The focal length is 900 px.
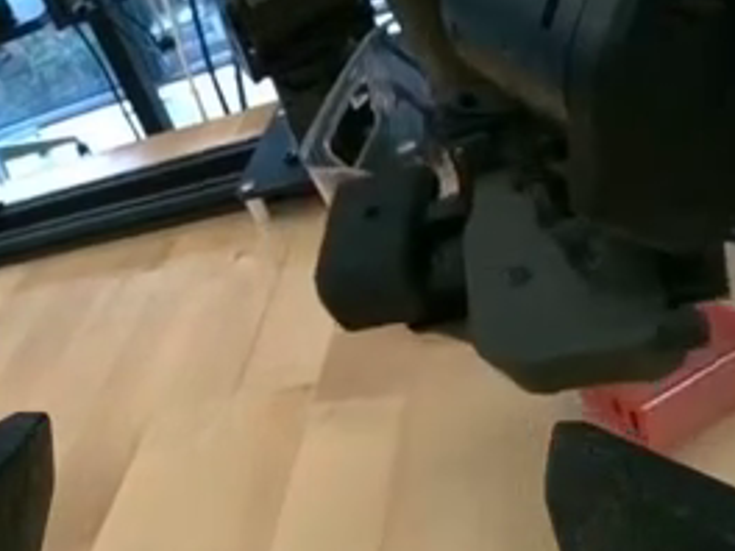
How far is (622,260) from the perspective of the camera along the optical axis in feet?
0.768

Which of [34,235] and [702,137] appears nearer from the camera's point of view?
[702,137]

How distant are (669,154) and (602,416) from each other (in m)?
0.210

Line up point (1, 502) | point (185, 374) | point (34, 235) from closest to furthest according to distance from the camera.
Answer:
point (1, 502), point (185, 374), point (34, 235)

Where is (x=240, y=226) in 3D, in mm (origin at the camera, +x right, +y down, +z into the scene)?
(-87, -33, 610)

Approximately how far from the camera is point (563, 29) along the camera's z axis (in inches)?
6.41

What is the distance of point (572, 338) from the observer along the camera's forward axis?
23.2 cm

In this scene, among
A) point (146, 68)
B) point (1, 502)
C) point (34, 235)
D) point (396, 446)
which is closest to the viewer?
point (1, 502)

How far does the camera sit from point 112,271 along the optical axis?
62.5cm

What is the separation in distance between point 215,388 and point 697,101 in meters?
0.347

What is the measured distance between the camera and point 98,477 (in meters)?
0.442

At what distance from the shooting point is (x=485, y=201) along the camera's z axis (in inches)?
10.10

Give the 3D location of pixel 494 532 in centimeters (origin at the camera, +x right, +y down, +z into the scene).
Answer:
(4.6, 9.6, 34.6)

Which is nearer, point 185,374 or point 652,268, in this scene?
point 652,268

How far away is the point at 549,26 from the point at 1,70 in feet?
11.388

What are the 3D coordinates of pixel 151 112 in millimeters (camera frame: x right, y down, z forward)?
(-572, -432, 2337)

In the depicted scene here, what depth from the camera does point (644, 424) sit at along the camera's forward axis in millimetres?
335

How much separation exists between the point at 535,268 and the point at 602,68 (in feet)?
0.303

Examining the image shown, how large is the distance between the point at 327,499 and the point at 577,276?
0.615 ft

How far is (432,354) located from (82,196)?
39.0 centimetres

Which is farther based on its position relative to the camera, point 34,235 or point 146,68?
point 146,68

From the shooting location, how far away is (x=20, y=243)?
0.687 meters

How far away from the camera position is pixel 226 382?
0.473 metres
